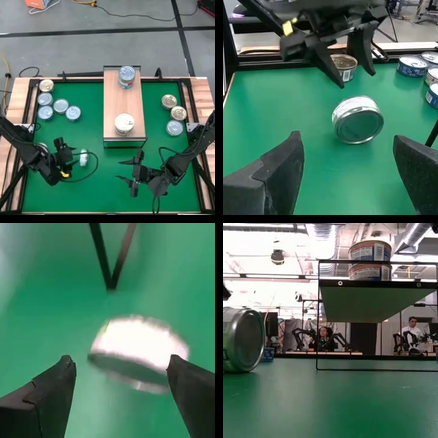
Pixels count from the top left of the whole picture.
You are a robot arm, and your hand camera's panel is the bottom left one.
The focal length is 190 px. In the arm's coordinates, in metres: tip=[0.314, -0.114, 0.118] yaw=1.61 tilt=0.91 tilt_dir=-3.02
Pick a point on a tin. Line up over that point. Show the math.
Tin: pixel (137, 352)
Spot straight below the gripper: (125, 406)
Offset right in the picture ≈ 0.012 m
Offset up in the picture ≈ 0.020 m
Picture right, in the arm's axes = (cos(yaw), sin(yaw)) = (cos(1.61), sin(1.61)) = (-0.039, 0.999)
Picture up, in the arm's axes = (-sin(yaw), cos(yaw)) = (-0.999, -0.039)
Move = offset right · picture right + offset up · picture up = 0.012 · (-0.039, 0.999) + 0.020 · (-0.999, -0.039) = (-0.020, 0.011) m
Target = tip + move = (0.314, -0.114) + (-0.020, 0.011) = (0.294, -0.103) m
Length of the move = √((-0.020)² + 0.011²) = 0.023 m
Already lined up (within 0.02 m)? 0.023 ≥ 0.02, so no
